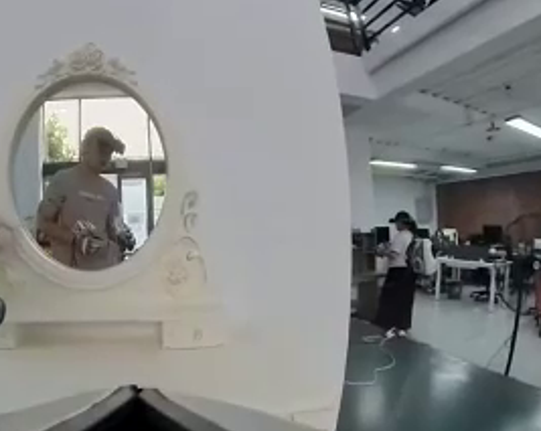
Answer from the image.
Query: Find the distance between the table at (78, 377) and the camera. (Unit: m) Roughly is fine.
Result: About 0.58 metres
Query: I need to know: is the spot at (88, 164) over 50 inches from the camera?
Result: No
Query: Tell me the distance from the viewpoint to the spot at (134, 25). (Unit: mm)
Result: About 809 millimetres
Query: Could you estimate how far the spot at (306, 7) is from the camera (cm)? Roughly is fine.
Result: About 118 centimetres
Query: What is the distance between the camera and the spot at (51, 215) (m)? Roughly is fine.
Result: About 0.69 metres
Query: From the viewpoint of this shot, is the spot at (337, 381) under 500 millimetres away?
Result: No
